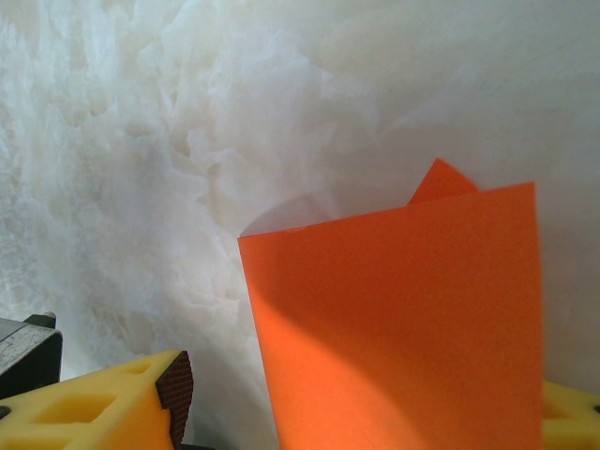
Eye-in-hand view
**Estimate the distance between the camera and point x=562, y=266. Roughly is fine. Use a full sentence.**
Judging by eye, point x=562, y=266 is 71 mm from the camera.

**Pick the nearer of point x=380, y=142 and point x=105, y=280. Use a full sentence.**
Comparing how far point x=380, y=142 and point x=105, y=280 are from the camera, the nearer is point x=380, y=142.

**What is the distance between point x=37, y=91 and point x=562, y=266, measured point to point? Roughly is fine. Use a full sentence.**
The distance of point x=37, y=91 from point x=562, y=266 is about 286 mm.

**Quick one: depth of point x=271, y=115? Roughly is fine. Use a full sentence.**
Judging by eye, point x=271, y=115 is 112 mm from the camera.

